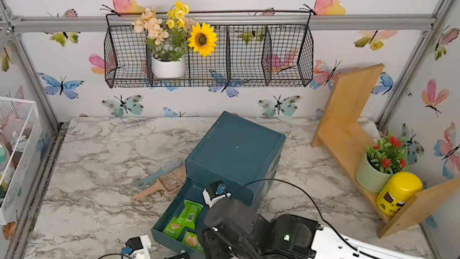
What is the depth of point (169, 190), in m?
1.035
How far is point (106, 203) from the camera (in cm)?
102.8
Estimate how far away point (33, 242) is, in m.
0.947
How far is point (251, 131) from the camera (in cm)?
90.7
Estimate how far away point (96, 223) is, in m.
0.982
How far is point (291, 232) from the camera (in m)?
0.512
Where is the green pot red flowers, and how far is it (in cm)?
(381, 160), 87.9 cm
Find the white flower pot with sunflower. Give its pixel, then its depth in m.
(169, 40), 0.881 m
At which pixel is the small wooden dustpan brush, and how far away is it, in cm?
(171, 179), 107.9 cm
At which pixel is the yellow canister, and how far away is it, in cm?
(397, 189), 85.4 cm
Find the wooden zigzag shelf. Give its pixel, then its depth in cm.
(343, 141), 108.0 cm
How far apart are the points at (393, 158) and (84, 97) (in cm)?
97.0
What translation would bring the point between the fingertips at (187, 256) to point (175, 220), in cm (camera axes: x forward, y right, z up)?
6.7, -3.4, 7.4
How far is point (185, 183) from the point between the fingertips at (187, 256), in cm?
19.0
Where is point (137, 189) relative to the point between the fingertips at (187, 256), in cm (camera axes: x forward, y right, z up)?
23.7, -16.1, 13.6
